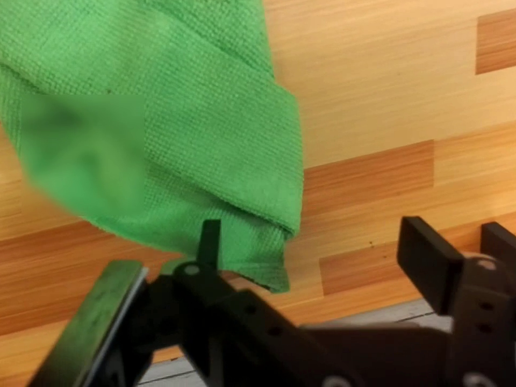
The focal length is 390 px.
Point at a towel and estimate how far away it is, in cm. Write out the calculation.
Pixel: (205, 119)
Edge pixels: (13, 146), (301, 146)
Size in pixels = 301 − 13 = 288 px
Real size ≈ 13.3 cm
Depth = focal length × real size ÷ size in pixels = 390 × 13.3 ÷ 288 = 18.0 cm
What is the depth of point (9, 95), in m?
0.169
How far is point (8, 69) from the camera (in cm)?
16.4
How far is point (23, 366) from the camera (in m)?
0.247
